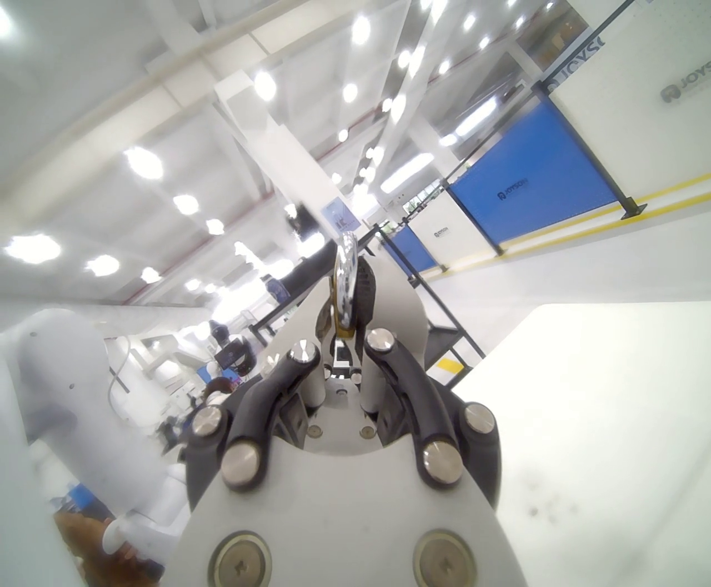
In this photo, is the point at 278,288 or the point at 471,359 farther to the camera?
the point at 471,359

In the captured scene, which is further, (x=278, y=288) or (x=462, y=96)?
(x=462, y=96)

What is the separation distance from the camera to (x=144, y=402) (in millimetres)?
4774

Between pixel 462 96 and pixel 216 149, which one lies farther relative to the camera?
pixel 462 96

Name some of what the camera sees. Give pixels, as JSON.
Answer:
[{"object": "silver shackle", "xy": [349, 260]}, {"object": "lock", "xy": [338, 326]}]

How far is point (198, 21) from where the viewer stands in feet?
7.973

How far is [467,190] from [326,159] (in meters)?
3.211

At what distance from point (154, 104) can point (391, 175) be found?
15.841 ft

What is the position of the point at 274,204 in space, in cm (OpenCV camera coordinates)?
(-157.8, -167.8, 559.1)

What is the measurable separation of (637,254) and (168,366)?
275.87 inches

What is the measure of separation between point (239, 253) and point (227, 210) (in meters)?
1.181

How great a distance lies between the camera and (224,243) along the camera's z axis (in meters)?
5.281

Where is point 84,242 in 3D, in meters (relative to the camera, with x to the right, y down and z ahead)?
(-3.564, -0.567, 3.424)

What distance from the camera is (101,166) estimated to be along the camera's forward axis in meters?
2.328

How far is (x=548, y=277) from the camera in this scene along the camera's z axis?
2036mm

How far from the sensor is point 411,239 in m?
4.726

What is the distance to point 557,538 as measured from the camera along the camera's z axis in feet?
0.858

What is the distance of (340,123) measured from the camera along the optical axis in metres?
4.619
